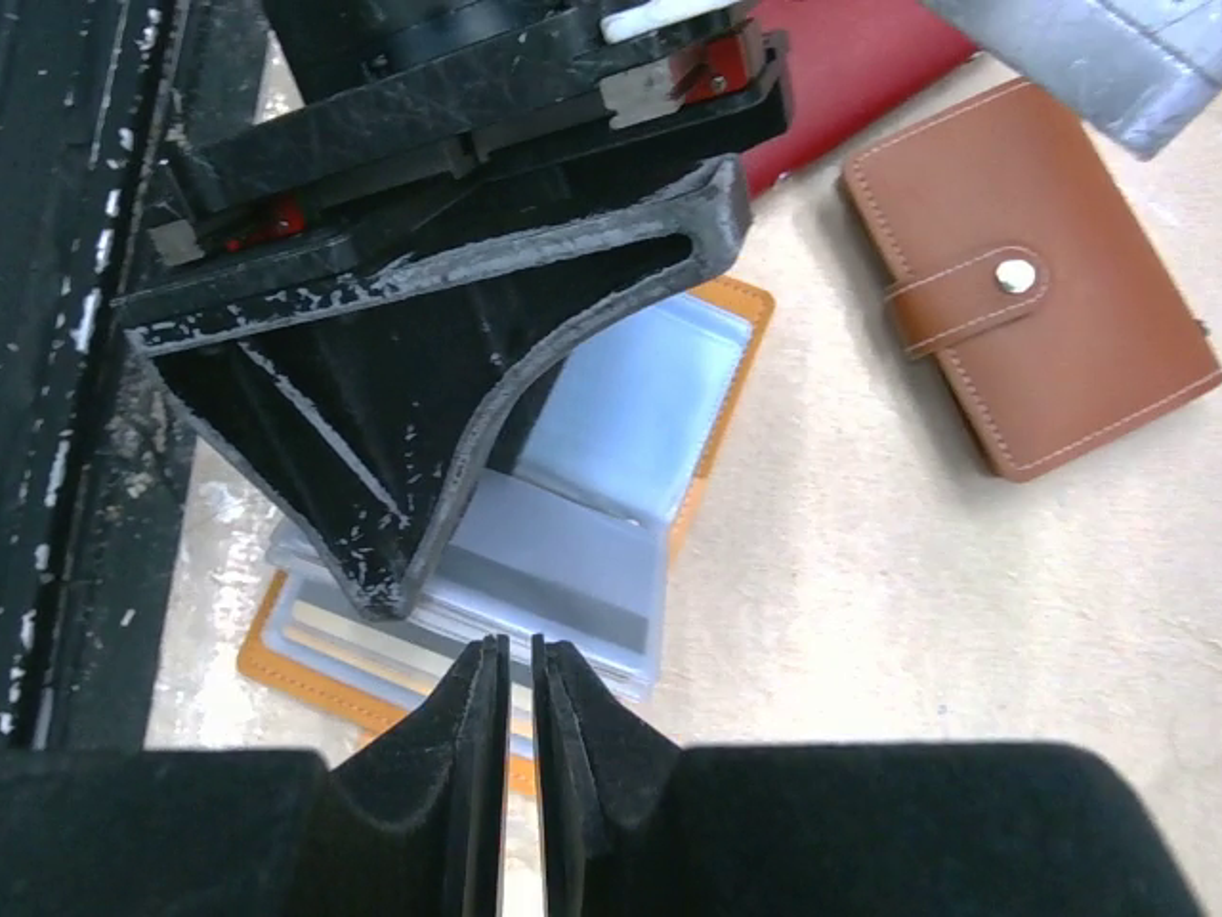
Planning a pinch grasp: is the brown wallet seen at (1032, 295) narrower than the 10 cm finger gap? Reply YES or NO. YES.
